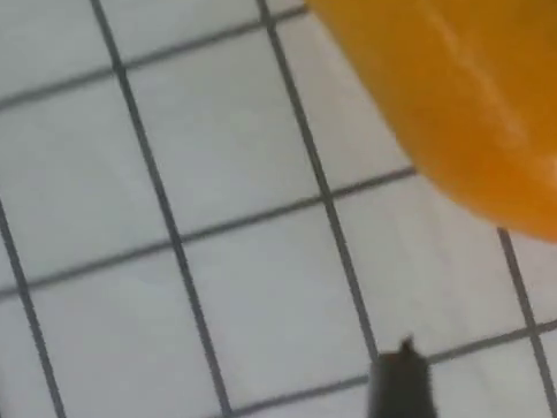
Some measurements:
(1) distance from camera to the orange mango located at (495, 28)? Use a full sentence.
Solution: From the lens, the orange mango located at (495, 28) is about 222 millimetres away.
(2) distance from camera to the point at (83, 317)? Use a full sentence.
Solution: From the lens, the point at (83, 317) is about 270 millimetres away.
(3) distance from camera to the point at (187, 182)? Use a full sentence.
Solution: From the lens, the point at (187, 182) is about 269 millimetres away.
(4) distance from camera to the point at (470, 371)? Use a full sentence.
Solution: From the lens, the point at (470, 371) is about 271 millimetres away.
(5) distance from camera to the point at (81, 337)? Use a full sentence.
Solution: From the lens, the point at (81, 337) is about 271 millimetres away.
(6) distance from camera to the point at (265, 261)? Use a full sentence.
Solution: From the lens, the point at (265, 261) is about 270 millimetres away.
